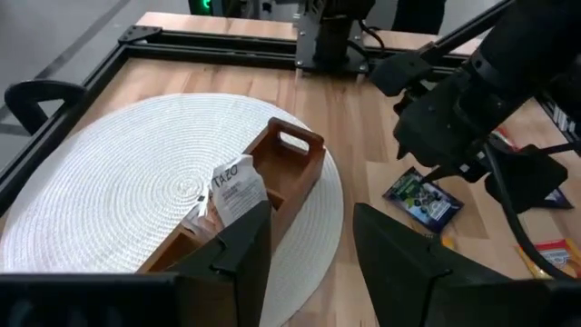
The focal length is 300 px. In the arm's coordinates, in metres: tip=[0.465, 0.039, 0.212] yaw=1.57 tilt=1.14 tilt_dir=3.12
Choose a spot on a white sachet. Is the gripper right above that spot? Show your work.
White sachet: at (238, 185)
Where the gripper would land: below the picture
Gap right in the picture ≈ -0.055 m
Gap up in the picture ≈ 0.112 m
Picture right, in the arm's axes = (cos(yaw), sin(yaw)) = (cos(1.57), sin(1.57)) = (0.001, 1.000)
Picture up, in the arm's axes = (-sin(yaw), cos(yaw)) = (-1.000, 0.001)
Move = gap right × picture right + gap up × picture up = -0.055 × (0.001, 1.000) + 0.112 × (-1.000, 0.001) = (-0.112, -0.055) m
New position = tip + move = (0.465, 0.039) + (-0.112, -0.055) = (0.353, -0.016) m
Distance to move = √((-0.112)² + (-0.055)²) = 0.125 m
Lined up (within 0.02 m)? 0.125 ≥ 0.02, so no
